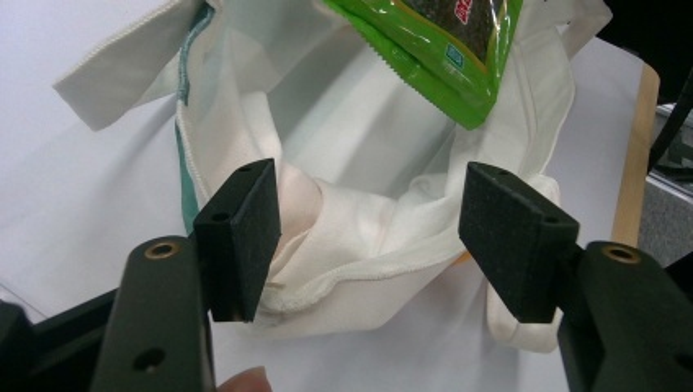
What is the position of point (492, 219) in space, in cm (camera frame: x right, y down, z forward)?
(3.9, 0.6, 9.5)

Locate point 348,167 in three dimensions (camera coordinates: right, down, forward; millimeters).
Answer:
(2, -20, 251)

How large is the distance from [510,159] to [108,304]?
224 millimetres

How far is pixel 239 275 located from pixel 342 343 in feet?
0.444

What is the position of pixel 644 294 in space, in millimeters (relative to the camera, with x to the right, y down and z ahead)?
(52, 17, 61)

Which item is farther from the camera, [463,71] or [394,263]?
[463,71]

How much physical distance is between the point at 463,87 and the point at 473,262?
115mm

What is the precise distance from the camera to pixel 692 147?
1268mm

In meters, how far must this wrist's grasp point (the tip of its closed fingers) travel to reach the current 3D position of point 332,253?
0.075

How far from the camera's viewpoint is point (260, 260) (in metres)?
0.092

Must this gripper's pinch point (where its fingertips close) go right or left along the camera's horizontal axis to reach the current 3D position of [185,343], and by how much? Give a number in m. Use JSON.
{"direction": "left", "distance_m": 0.028}

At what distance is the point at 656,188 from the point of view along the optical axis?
1.145m

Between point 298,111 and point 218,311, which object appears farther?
point 298,111

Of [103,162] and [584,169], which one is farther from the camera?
[584,169]

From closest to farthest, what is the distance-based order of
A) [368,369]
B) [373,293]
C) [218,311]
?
[218,311] < [373,293] < [368,369]

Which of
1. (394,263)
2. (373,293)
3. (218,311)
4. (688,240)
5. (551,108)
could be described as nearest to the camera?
(218,311)

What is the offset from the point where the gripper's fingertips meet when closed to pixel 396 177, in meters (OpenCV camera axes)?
(0.031, -0.009, 0.145)

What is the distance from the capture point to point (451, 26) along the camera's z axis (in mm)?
169

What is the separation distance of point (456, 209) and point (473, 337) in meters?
0.080

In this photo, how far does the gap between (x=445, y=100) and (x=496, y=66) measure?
0.108 ft

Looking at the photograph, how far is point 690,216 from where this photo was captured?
1.096m

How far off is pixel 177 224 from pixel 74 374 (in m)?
0.164

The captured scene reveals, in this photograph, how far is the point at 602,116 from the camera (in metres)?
0.325

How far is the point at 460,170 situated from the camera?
21.1 centimetres

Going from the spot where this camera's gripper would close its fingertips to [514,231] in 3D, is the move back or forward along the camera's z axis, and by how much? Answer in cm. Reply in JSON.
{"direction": "back", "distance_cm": 2.3}

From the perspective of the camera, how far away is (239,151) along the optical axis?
0.160 metres

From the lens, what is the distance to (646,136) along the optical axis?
326mm
